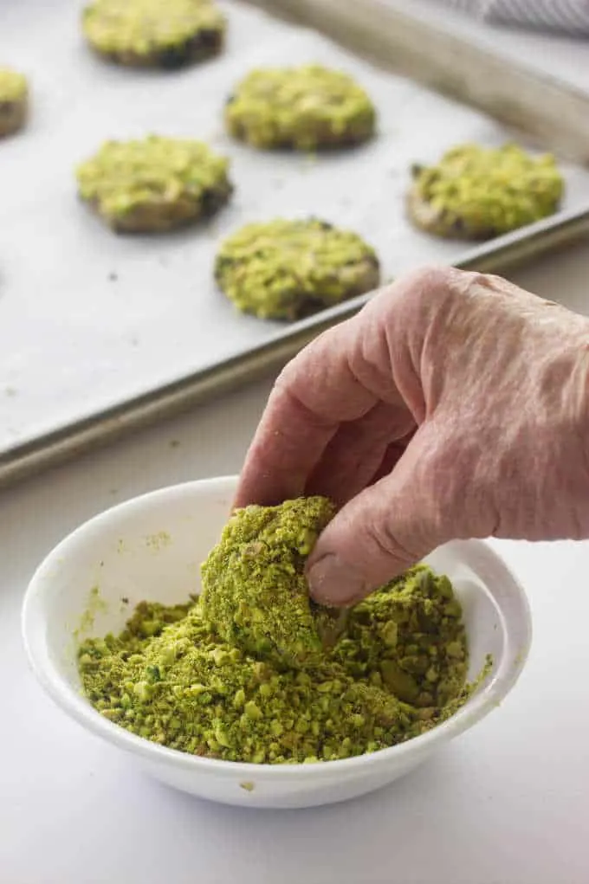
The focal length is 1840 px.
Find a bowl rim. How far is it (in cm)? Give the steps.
Pixel: (251, 769)
Endpoints: (22, 635), (506, 695)
Size in pixels = √((506 − 22)² + (695 − 635)²) = 488 px
True size ≈ 13.6 cm
Depth = focal length × true size / size in pixels = 1840 × 13.6 / 488 = 51.3 cm
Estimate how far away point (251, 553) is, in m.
0.536
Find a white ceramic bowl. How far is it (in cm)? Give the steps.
Pixel: (171, 573)
Endpoints: (26, 597), (507, 689)
Size in pixels = √((507 − 26)² + (689 − 597)²) = 490 px
True size ≈ 14.7 cm
Depth = focal length × true size / size in pixels = 1840 × 14.7 / 490 = 55.2 cm
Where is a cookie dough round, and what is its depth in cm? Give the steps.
Pixel: (294, 267)
Endpoints: (215, 271), (378, 264)
Size in pixels = √((378 − 215)² + (271 − 264)²) = 163 px
True size ≈ 7.2 cm
Depth = focal length × true size / size in pixels = 1840 × 7.2 / 163 = 81.3 cm
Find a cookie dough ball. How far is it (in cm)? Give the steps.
Pixel: (268, 582)
Endpoints: (267, 660), (270, 507)
Size in pixels = √((270 − 267)² + (660 − 507)²) = 153 px
True size ≈ 4.4 cm
Depth = focal length × true size / size in pixels = 1840 × 4.4 / 153 = 52.9 cm
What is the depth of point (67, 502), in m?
0.685
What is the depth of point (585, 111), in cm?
89.4
